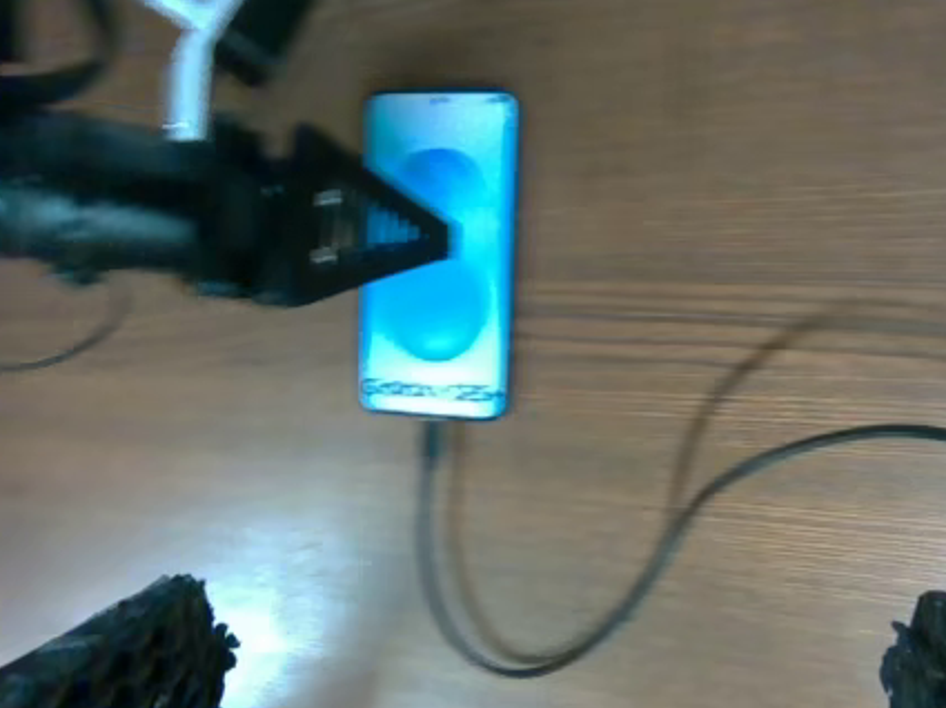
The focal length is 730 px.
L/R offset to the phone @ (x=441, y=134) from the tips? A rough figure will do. 6 centimeters to the left
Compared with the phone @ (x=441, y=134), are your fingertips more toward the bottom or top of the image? bottom
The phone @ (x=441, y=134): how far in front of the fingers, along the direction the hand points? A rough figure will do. 29 centimeters
